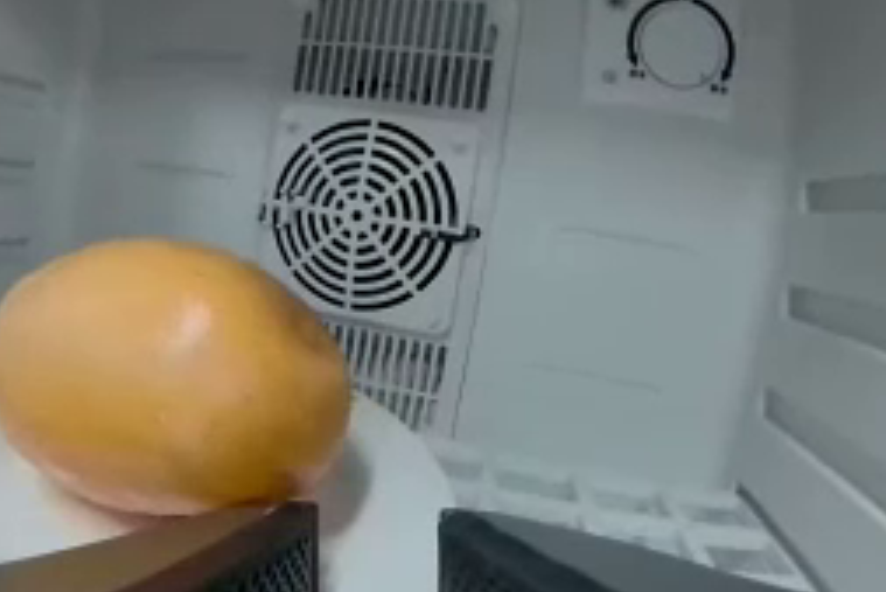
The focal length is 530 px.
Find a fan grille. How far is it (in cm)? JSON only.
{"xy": [365, 215], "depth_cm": 21.4}
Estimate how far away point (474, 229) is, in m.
0.215
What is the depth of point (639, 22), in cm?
19.5
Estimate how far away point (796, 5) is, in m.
0.170
